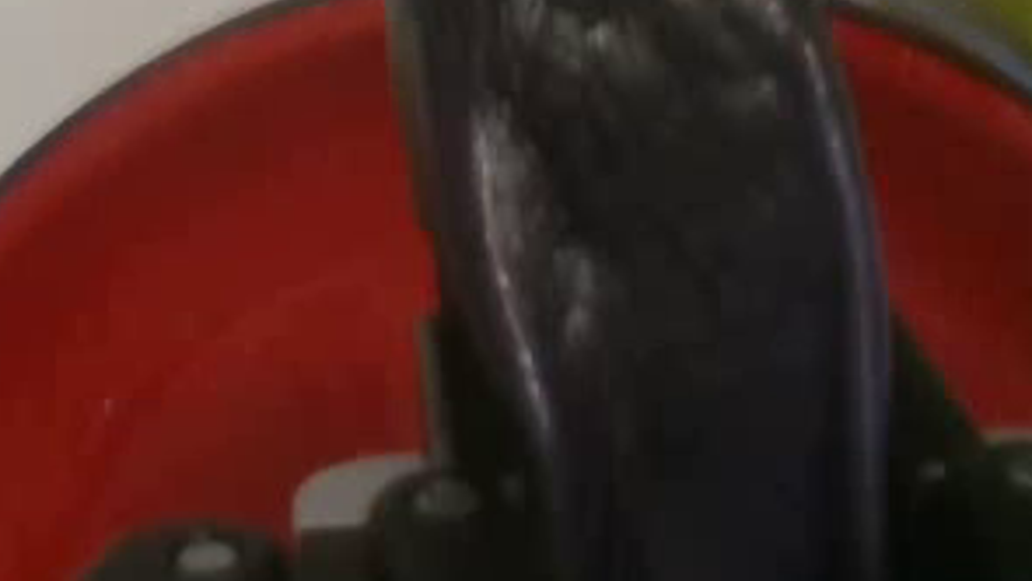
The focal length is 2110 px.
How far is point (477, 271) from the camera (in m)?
0.159
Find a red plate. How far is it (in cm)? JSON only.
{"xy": [159, 327], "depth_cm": 35.3}
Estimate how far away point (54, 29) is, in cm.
37.5
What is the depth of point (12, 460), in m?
0.351
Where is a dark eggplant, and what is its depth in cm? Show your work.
Position in the image: (610, 47)
Edge pixels: (440, 315), (876, 245)
Span in pixels = √((876 − 440)² + (315 − 245)²) = 442 px
True span ≈ 3.3 cm
Depth = focal length × true span ÷ span in pixels = 2110 × 3.3 ÷ 442 = 15.8 cm
